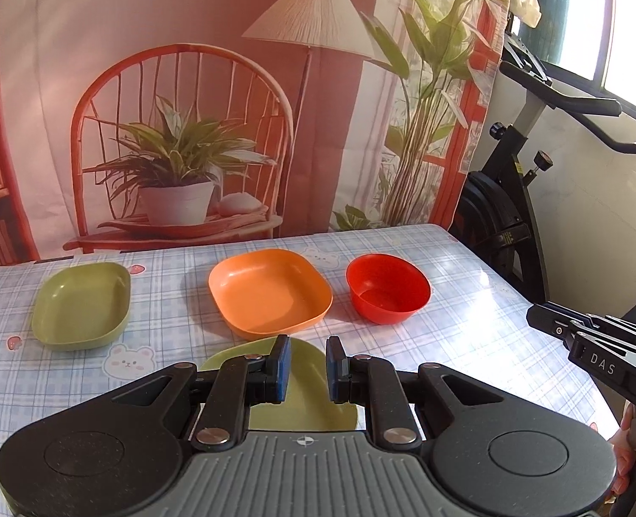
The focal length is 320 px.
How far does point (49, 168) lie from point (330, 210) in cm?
60.1

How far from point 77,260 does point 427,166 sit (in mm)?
772

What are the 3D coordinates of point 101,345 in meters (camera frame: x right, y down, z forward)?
(-0.255, 0.102, 0.301)

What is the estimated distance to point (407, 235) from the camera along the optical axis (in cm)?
63.3

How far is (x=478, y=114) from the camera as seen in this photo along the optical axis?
2.244ft

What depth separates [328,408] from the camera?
304 millimetres

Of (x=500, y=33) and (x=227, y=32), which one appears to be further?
(x=500, y=33)

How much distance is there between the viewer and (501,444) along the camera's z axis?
5.0cm

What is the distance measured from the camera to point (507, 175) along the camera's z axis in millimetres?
781

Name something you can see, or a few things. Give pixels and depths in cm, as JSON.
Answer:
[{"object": "exercise bike", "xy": [507, 201], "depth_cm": 78.7}, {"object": "round red bowl", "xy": [387, 293], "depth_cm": 46.2}, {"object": "flat light-green plate", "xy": [308, 398], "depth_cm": 31.6}, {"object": "orange square bowl", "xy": [270, 292], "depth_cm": 43.9}, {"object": "green square bowl", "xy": [82, 305], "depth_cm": 34.7}, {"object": "table", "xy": [460, 320], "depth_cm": 45.2}]

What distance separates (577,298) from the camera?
0.824m

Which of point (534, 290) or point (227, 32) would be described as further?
point (534, 290)

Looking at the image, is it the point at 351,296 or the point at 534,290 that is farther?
the point at 534,290

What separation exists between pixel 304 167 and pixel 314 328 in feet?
1.165

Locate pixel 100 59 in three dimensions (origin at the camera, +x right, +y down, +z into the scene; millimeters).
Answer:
(-335, -317, 334)

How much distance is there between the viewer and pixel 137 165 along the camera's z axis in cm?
47.6

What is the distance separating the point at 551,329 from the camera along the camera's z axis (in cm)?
20.2

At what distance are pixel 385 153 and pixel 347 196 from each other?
0.132 meters
